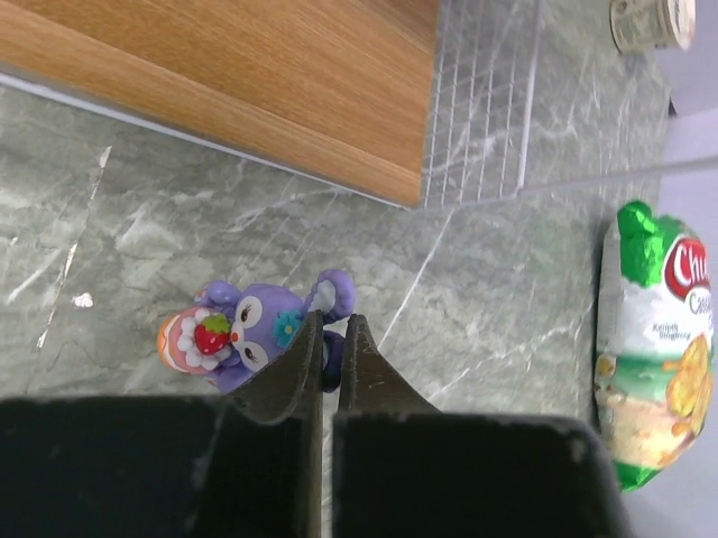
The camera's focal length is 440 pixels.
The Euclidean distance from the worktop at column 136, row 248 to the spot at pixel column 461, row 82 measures 24.4 cm.
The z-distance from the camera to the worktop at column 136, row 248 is 17.9 cm.
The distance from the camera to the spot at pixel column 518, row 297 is 35.9 cm.
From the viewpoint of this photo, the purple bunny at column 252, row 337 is 15.9 cm away.
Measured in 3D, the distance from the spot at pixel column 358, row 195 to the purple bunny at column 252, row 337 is 12.1 cm.
